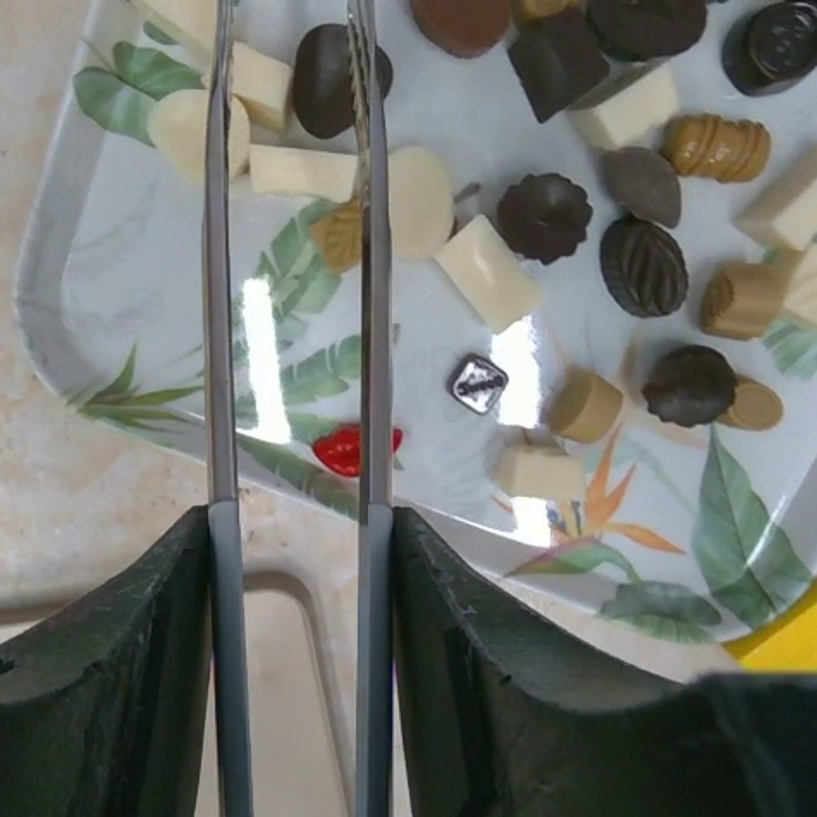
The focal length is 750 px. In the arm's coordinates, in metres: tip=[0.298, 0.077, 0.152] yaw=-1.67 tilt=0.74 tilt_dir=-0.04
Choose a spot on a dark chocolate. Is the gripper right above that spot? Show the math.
Dark chocolate: pixel (692, 377)
Where the gripper would land: (331, 426)
Offset right in the image ≈ 0.121 m
Offset up in the image ≈ 0.021 m
Image right, in the arm's axes = (cos(yaw), sin(yaw)) = (cos(-1.67), sin(-1.67)) = (-0.099, -0.995)
Image up, in the arm's axes = (-sin(yaw), cos(yaw)) = (0.995, -0.099)
Move = offset right · image right + offset up · image up = 0.121 · (-0.099, -0.995) + 0.021 · (0.995, -0.099) = (0.009, -0.122) m
New position = tip + move = (0.298, 0.077) + (0.009, -0.122) = (0.307, -0.045) m
Distance to move = √(0.009² + (-0.122)²) = 0.122 m
Lined up (within 0.02 m)? 0.122 ≥ 0.02, so no
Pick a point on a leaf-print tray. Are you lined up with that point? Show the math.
Leaf-print tray: pixel (687, 549)
Where the gripper would land: (331, 426)
Offset right in the image ≈ 0.136 m
Offset up in the image ≈ -0.048 m
Image right, in the arm's axes = (cos(yaw), sin(yaw)) = (cos(-1.67), sin(-1.67)) = (-0.099, -0.995)
Image up, in the arm's axes = (-sin(yaw), cos(yaw)) = (0.995, -0.099)
Move = offset right · image right + offset up · image up = 0.136 · (-0.099, -0.995) + (-0.048) · (0.995, -0.099) = (-0.061, -0.131) m
New position = tip + move = (0.298, 0.077) + (-0.061, -0.131) = (0.237, -0.054) m
Distance to move = √((-0.061)² + (-0.131)²) = 0.145 m
Lined up (within 0.02 m)? 0.145 ≥ 0.02, so no
